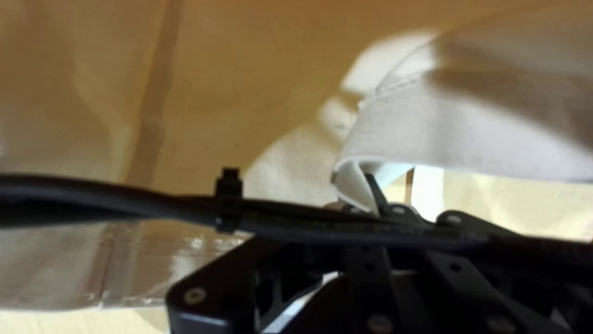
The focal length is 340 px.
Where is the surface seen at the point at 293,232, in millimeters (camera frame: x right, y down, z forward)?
(-2, 19, 103)

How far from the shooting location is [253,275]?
0.094 meters

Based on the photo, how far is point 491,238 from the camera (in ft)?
0.363

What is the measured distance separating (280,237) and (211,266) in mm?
22

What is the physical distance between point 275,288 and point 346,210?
4.4cm

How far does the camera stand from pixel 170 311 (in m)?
0.081

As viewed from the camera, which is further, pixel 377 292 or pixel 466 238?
pixel 466 238

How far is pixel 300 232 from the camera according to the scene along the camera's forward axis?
0.337 ft

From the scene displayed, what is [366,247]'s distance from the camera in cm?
9.9

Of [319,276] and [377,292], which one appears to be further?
[319,276]

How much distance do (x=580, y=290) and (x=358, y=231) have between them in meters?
0.059

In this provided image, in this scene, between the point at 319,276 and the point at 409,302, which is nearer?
the point at 409,302

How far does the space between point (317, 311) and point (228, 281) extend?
2.5 cm

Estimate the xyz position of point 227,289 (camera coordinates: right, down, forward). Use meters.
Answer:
(-0.019, 0.032, 0.089)

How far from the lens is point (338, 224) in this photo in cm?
10.8

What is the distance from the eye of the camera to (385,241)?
0.103 m

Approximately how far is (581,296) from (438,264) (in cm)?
3.6

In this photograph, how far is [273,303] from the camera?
0.347ft

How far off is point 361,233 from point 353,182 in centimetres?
5.2

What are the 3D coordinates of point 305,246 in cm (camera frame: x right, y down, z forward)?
(0.2, 2.6, 11.4)

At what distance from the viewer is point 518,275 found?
0.337 feet
